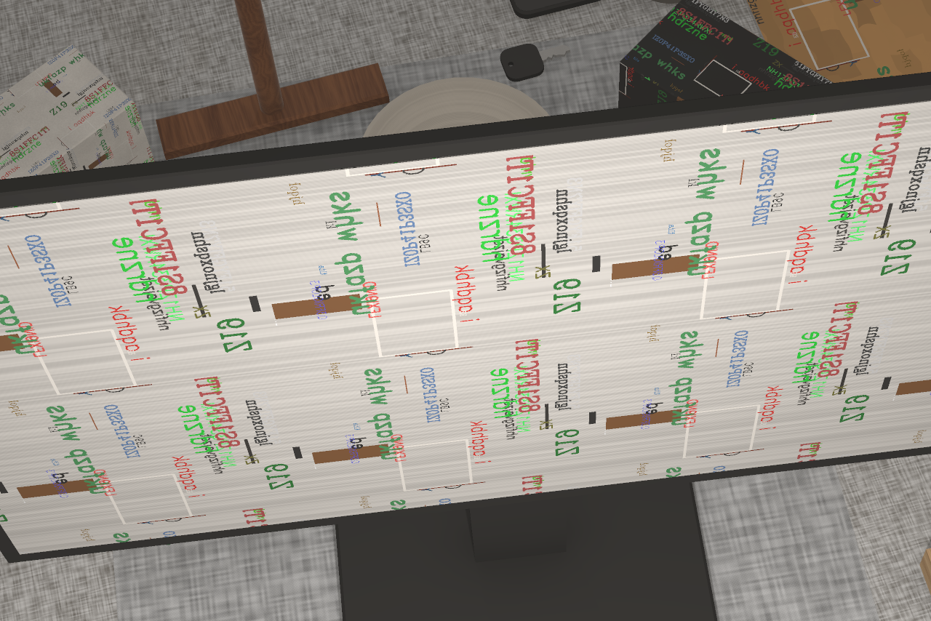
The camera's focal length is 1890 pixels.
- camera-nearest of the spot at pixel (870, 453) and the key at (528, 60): the spot at pixel (870, 453)
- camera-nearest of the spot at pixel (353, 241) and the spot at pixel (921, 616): the spot at pixel (353, 241)
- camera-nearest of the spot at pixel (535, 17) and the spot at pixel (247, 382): the spot at pixel (247, 382)
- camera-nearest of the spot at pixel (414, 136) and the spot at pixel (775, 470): the spot at pixel (414, 136)
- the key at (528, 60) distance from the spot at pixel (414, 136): 0.600 metres
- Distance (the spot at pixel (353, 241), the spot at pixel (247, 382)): 0.127 metres
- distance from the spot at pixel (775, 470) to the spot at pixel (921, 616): 0.154 metres
